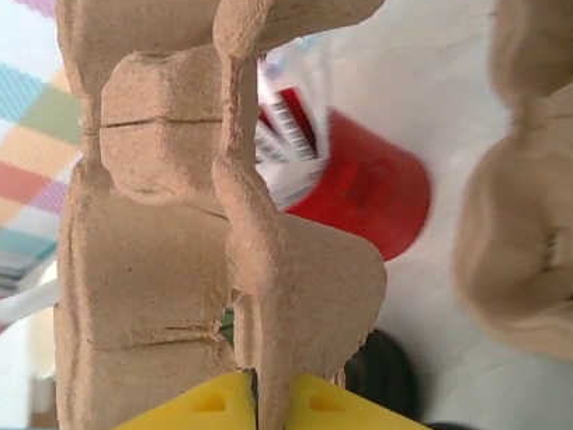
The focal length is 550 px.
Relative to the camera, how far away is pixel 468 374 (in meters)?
0.347

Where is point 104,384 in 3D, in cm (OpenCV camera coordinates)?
(-4.7, 4.3, 14.0)

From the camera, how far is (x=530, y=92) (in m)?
0.282

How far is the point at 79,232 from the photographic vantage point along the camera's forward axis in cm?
13.6

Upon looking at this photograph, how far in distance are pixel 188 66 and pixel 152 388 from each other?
0.086 meters

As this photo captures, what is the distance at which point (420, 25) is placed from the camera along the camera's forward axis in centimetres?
45.4

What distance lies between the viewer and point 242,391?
8.3 centimetres

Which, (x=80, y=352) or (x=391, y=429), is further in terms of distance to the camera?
(x=80, y=352)

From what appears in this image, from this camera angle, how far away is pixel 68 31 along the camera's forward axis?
13.5 cm

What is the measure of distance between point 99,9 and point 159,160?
0.056 meters

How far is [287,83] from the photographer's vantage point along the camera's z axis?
0.375 m

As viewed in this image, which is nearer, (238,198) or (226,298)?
(238,198)

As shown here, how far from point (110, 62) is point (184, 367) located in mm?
80

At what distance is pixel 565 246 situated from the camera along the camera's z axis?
28.1cm

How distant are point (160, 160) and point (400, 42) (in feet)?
1.330

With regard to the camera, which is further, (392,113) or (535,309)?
(392,113)

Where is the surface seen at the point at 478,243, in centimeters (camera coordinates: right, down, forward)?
(9.2, 1.4, 27.2)

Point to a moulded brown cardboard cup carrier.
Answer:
[211, 139]
